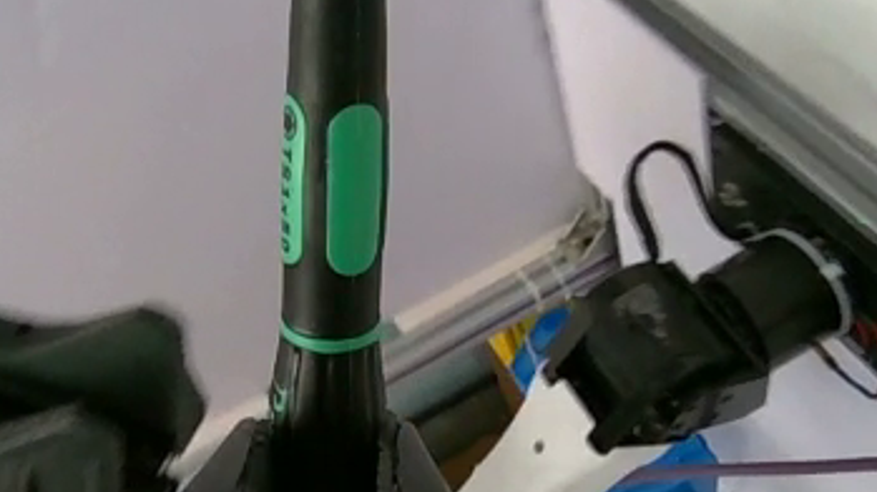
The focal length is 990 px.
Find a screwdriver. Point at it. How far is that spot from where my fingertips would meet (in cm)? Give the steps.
Where the fingertips would meet: at (333, 438), depth ~ 14.9 cm
Screwdriver: at (332, 187), depth ~ 11.5 cm
Ahead = object depth - fingertip depth = 11.5 - 14.9 = -3.4 cm
Right of the fingertips ~ 0.1 cm
Down from the fingertips ~ -3.3 cm
Distance = sqrt(ahead**2 + right**2 + down**2) = sqrt((-3.4)**2 + 0.1**2 + (-3.3)**2) = 4.7 cm
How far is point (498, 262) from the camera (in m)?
0.895
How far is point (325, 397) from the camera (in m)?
0.126
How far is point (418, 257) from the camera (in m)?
0.849
